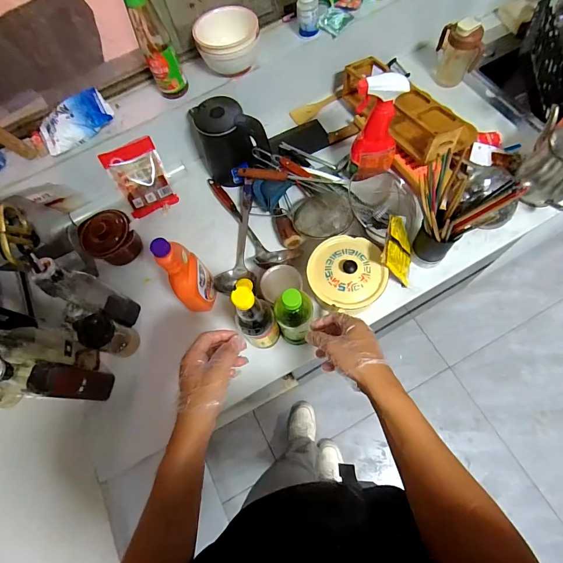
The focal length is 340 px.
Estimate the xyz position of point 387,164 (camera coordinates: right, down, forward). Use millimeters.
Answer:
(248, -274, 793)

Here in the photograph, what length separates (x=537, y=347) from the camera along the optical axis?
4.697 ft

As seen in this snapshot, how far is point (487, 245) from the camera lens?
0.753 m

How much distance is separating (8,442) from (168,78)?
93.7 cm

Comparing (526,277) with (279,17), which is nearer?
(279,17)

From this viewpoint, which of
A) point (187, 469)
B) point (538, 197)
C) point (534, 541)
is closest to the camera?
point (187, 469)

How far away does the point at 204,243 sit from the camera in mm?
820

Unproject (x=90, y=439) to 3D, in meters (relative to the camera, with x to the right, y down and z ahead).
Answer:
(-0.375, 0.310, 0.666)

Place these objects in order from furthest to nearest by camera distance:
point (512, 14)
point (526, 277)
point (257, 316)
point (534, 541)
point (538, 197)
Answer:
point (526, 277)
point (534, 541)
point (512, 14)
point (538, 197)
point (257, 316)

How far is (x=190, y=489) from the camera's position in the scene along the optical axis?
39.2 cm

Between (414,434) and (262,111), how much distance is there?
797mm

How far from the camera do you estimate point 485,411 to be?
1.360 metres

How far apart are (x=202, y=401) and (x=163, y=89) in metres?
0.684

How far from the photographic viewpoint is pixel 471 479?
1.149 feet

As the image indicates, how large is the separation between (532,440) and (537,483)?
0.144 meters

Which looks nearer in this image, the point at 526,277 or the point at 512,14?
the point at 512,14

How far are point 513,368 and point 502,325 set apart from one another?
0.178m

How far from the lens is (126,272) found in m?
0.815

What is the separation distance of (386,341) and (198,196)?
1.010m

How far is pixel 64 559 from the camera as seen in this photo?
0.900m

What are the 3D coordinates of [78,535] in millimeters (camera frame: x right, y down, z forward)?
(-545, 681, 913)

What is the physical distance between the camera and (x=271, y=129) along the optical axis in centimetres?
90.2

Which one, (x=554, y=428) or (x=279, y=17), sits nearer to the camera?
(x=279, y=17)
